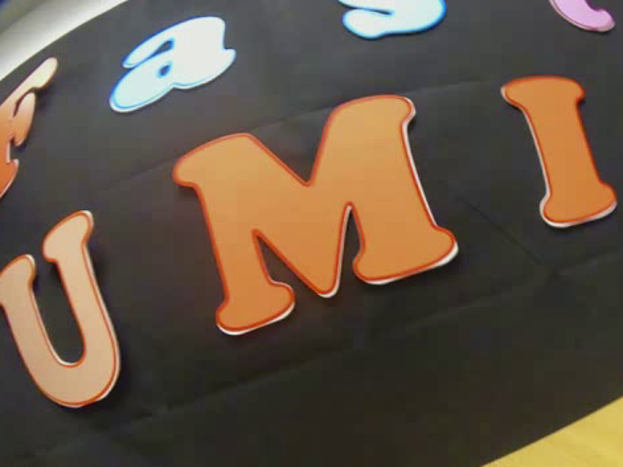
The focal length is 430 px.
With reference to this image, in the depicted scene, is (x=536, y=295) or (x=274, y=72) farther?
(x=274, y=72)

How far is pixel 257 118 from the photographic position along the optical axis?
677 mm

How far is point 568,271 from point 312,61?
60.6 cm

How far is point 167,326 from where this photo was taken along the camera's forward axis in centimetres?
64.0

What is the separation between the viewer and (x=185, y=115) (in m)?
0.69

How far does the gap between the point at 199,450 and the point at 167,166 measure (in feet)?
1.70

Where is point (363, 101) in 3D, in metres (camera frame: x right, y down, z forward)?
(0.064, -0.244, 0.664)

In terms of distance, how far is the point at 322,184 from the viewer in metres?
0.64

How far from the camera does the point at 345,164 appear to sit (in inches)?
25.39

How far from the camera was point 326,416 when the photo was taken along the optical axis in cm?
61.2

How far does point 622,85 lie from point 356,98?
524 mm

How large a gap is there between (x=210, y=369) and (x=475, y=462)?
48.2cm

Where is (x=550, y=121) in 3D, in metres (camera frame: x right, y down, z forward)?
(0.392, -0.248, 0.646)

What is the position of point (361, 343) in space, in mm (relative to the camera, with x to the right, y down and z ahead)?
(73, 187, 618)

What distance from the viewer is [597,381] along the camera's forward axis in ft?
1.90

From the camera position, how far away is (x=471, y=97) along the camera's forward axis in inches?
26.00

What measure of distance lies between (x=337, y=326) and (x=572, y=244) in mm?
419

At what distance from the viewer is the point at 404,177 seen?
2.087 ft

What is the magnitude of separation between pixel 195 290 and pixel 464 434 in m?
0.51
